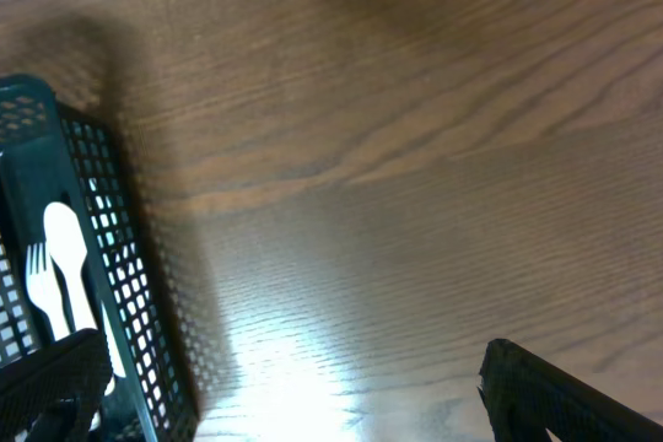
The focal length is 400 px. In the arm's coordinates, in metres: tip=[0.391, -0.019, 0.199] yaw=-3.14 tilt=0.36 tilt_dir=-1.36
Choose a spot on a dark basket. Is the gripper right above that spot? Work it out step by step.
Dark basket: at (7, 154)
Spot straight below the gripper: (315, 243)
Error right in the picture: about -0.244 m
Error up in the picture: about 0.068 m
Picture right, in the arm's axes = (cos(yaw), sin(yaw)) = (cos(-3.14), sin(-3.14)) = (-1.000, -0.002)
Picture up, in the arm's axes = (-sin(yaw), cos(yaw)) = (0.002, -1.000)
Move = error right * picture right + error up * picture up = -0.244 * (-1.000, -0.002) + 0.068 * (0.002, -1.000) = (0.244, -0.068) m
Target = tip + move = (0.391, -0.019) + (0.244, -0.068) = (0.635, -0.087) m
Length of the move = sqrt(0.244^2 + (-0.068)^2) = 0.253 m
Lined up (within 0.02 m)? 0.253 >= 0.02, so no
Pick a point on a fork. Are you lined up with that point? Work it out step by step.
Fork: at (43, 290)
Spot straight below the gripper: (315, 243)
Error right in the picture: about -0.215 m
Error up in the picture: about -0.040 m
Picture right, in the arm's axes = (cos(yaw), sin(yaw)) = (cos(-3.14), sin(-3.14)) = (-1.000, -0.002)
Picture up, in the arm's axes = (-sin(yaw), cos(yaw)) = (0.002, -1.000)
Move = error right * picture right + error up * picture up = -0.215 * (-1.000, -0.002) + (-0.040) * (0.002, -1.000) = (0.215, 0.040) m
Target = tip + move = (0.391, -0.019) + (0.215, 0.040) = (0.606, 0.021) m
Length of the move = sqrt(0.215^2 + 0.040^2) = 0.219 m
Lined up (within 0.02 m)? 0.219 >= 0.02, so no
